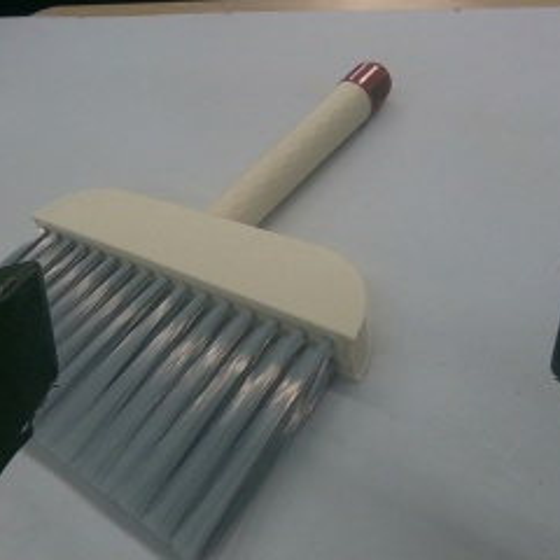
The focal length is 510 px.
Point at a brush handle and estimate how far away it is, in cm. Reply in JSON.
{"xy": [246, 204], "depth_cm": 21.5}
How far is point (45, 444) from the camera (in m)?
0.15
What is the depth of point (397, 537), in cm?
12.0
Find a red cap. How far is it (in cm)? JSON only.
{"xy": [369, 75], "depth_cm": 26.3}
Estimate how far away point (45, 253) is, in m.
0.21
